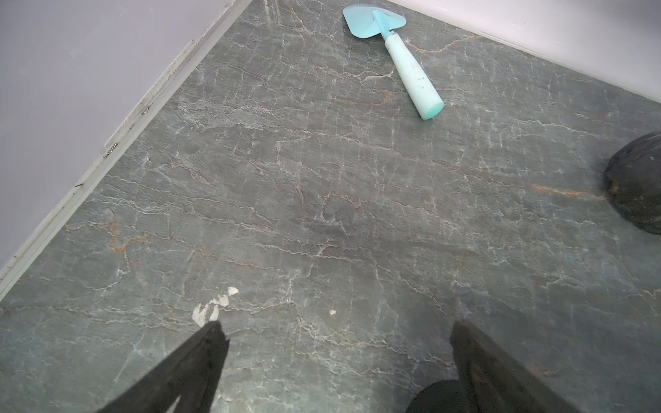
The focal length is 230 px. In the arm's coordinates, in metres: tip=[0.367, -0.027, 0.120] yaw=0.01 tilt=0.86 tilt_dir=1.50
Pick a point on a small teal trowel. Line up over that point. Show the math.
Small teal trowel: at (370, 20)
Spot straight below the gripper: (321, 319)
Error right in the picture ≈ 0.053 m
Error up in the picture ≈ 0.312 m
Picture right, in the arm's axes = (cos(yaw), sin(yaw)) = (cos(0.01), sin(0.01)) = (1.000, 0.010)
Picture up, in the arm's axes = (-sin(yaw), cos(yaw)) = (-0.010, 1.000)
Move = error right * picture right + error up * picture up = 0.053 * (1.000, 0.010) + 0.312 * (-0.010, 1.000) = (0.050, 0.313) m
Target = tip + move = (0.367, -0.027) + (0.050, 0.313) = (0.417, 0.286) m
Length of the move = sqrt(0.050^2 + 0.313^2) = 0.317 m
Lined up already (within 0.02 m)? 0.317 >= 0.02, so no
